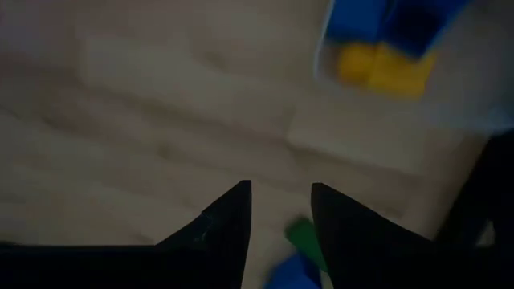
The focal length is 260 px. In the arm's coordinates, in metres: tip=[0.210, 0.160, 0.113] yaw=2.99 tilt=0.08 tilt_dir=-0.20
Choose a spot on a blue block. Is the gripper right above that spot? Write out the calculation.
Blue block: pixel (295, 275)
Spot straight below the gripper: (283, 117)
Gap right in the image ≈ 0.016 m
Gap up in the image ≈ -0.145 m
Image right, in the arm's axes = (cos(yaw), sin(yaw)) = (cos(2.99), sin(2.99)) = (-0.989, 0.151)
Image up, in the arm's axes = (-sin(yaw), cos(yaw)) = (-0.151, -0.989)
Move = gap right × image right + gap up × image up = 0.016 × (-0.989, 0.151) + (-0.145) × (-0.151, -0.989) = (0.006, 0.146) m
Target = tip + move = (0.210, 0.160) + (0.006, 0.146) = (0.216, 0.306) m
Length of the move = √(0.006² + 0.146²) = 0.146 m
Lined up (within 0.02 m)? 0.146 ≥ 0.02, so no
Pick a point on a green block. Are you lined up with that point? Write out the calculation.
Green block: pixel (300, 232)
Spot straight below the gripper: (283, 117)
Gap right in the image ≈ 0.021 m
Gap up in the image ≈ -0.109 m
Image right, in the arm's axes = (cos(yaw), sin(yaw)) = (cos(2.99), sin(2.99)) = (-0.989, 0.151)
Image up, in the arm's axes = (-sin(yaw), cos(yaw)) = (-0.151, -0.989)
Move = gap right × image right + gap up × image up = 0.021 × (-0.989, 0.151) + (-0.109) × (-0.151, -0.989) = (-0.004, 0.111) m
Target = tip + move = (0.210, 0.160) + (-0.004, 0.111) = (0.206, 0.271) m
Length of the move = √((-0.004)² + 0.111²) = 0.111 m
Lined up (within 0.02 m)? 0.111 ≥ 0.02, so no
